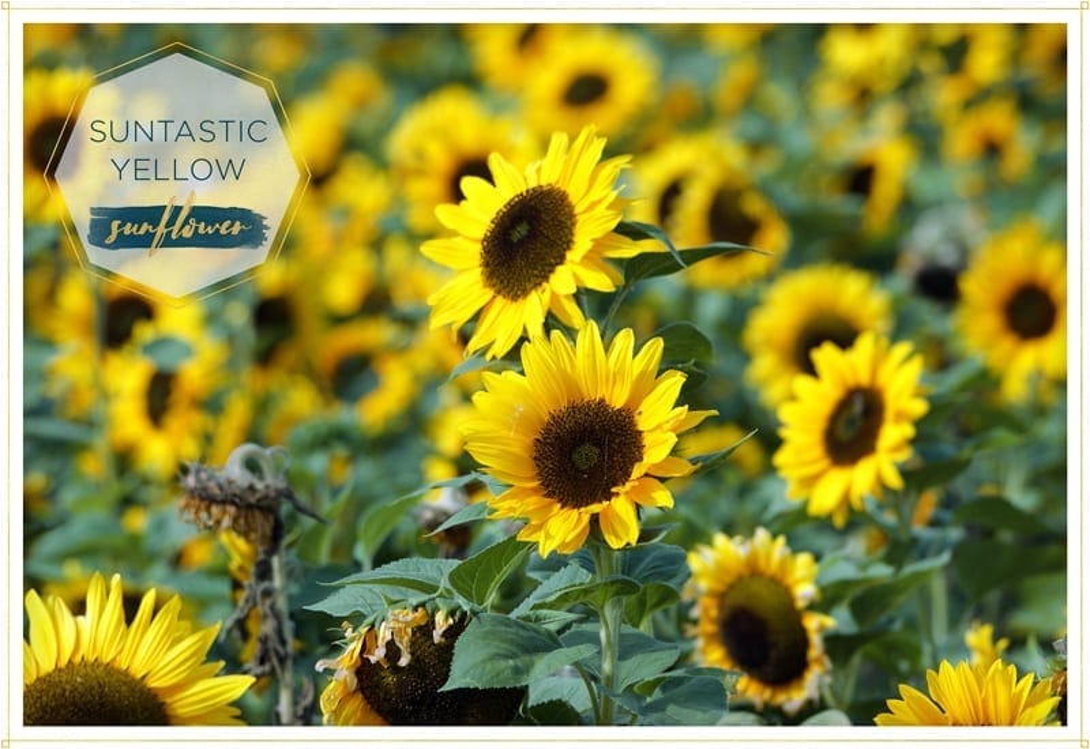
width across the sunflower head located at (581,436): 0.16 meters
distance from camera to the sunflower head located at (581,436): 1.72 meters
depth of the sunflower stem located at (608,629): 1.75 meters
